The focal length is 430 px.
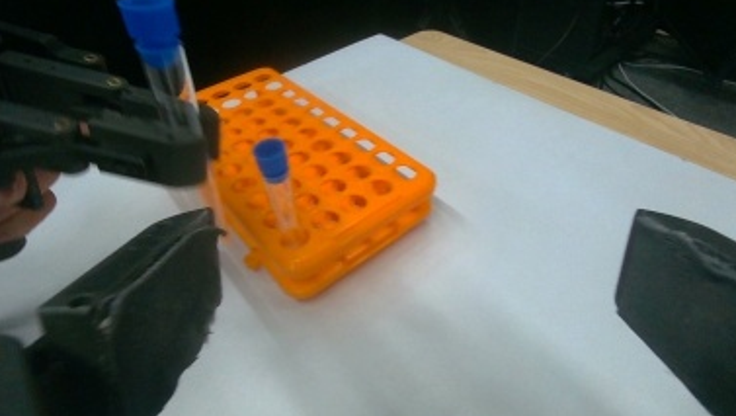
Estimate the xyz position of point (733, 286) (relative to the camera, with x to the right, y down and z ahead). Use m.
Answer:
(0.055, 0.012, 0.063)

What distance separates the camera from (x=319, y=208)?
276 millimetres

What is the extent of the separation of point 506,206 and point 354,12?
3.992ft

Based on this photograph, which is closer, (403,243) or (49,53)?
(49,53)

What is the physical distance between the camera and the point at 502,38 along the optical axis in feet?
4.731

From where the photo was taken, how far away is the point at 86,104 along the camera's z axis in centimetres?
17.7

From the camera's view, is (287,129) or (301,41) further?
(301,41)

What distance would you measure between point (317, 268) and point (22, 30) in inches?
6.99

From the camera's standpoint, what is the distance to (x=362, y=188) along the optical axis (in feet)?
0.937

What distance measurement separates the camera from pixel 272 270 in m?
0.276

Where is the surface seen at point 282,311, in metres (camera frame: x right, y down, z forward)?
(-0.056, 0.067, 0.277)

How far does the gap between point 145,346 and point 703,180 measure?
406 mm

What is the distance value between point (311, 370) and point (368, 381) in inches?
1.33

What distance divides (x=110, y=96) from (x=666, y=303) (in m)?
0.195

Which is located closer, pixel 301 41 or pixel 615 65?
pixel 301 41

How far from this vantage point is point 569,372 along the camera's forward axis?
0.770 feet

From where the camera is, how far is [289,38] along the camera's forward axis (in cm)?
120.8

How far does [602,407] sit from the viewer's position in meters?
0.220

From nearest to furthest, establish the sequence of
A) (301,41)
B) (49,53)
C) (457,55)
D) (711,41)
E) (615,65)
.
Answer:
(49,53) < (457,55) < (301,41) < (711,41) < (615,65)

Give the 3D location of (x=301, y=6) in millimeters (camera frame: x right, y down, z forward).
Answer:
(-188, -573, 1199)

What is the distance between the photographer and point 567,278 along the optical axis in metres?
0.278

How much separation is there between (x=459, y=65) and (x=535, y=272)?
34.3cm

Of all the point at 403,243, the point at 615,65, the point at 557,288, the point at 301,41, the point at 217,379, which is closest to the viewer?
the point at 217,379
